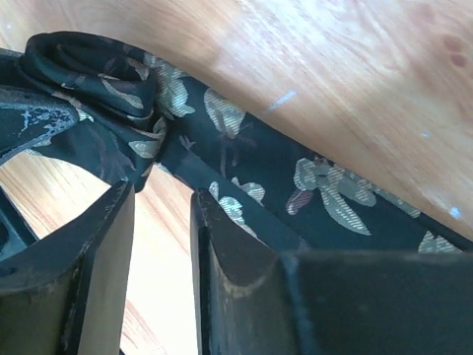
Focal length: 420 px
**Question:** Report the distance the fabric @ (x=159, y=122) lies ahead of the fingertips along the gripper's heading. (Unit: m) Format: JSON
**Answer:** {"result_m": 0.036}

